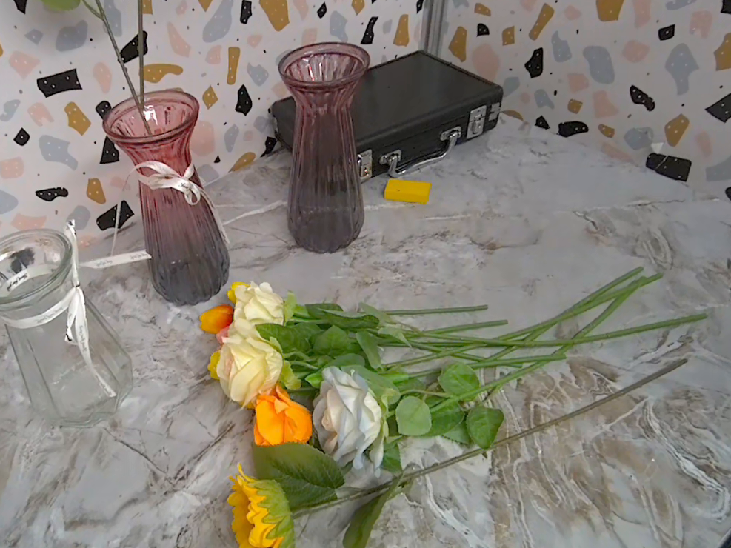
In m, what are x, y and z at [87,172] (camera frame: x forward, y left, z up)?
(0.645, 0.387, 0.134)

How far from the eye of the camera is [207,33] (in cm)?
71.1

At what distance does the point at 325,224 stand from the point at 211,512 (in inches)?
13.89

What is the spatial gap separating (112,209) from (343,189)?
353mm

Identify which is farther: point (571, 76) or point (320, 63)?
point (571, 76)

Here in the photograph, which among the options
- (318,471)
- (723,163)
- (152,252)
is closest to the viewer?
(318,471)

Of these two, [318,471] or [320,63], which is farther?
[320,63]

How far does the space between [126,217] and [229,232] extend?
181 millimetres

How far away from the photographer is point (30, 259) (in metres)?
0.393

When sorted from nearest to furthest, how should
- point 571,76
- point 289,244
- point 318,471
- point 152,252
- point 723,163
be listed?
point 318,471 → point 152,252 → point 289,244 → point 723,163 → point 571,76

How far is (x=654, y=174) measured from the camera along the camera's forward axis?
0.809 metres

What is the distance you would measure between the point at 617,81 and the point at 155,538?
868 mm

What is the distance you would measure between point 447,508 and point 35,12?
65.0cm

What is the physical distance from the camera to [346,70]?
1.958ft

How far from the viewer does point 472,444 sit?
0.489 m

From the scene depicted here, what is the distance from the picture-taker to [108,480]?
0.423 meters

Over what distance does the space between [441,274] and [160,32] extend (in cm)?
47.4

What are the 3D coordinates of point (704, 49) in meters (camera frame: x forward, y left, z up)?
(0.791, -0.422, 0.266)

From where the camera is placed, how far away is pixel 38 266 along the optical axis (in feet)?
1.285

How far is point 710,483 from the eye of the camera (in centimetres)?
48.4

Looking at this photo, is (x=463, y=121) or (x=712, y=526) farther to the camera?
(x=463, y=121)

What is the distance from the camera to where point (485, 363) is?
0.555m

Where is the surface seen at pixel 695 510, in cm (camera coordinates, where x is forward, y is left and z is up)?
(46.5, -26.4, -18.5)
